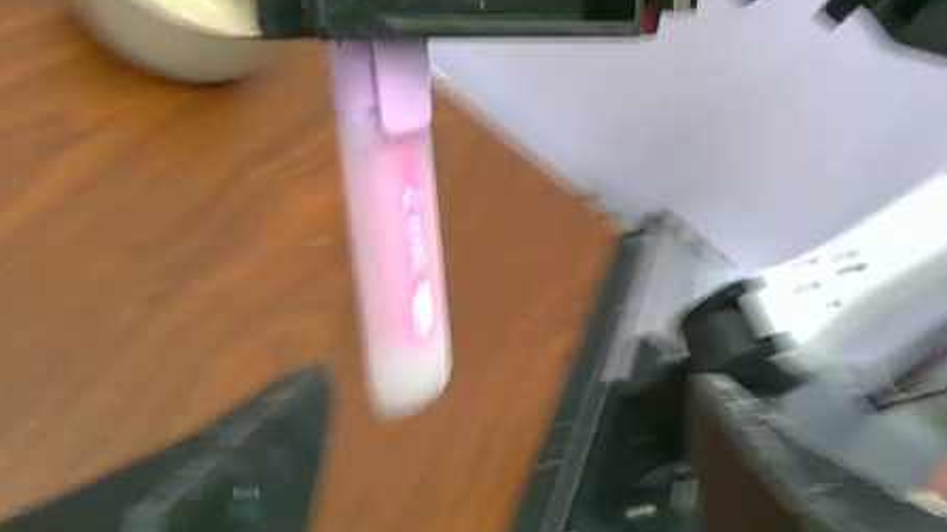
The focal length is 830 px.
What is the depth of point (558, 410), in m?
0.611
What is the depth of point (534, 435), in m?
0.579
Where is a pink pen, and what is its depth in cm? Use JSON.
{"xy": [380, 77], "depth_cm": 18.6}
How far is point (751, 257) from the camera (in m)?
0.880
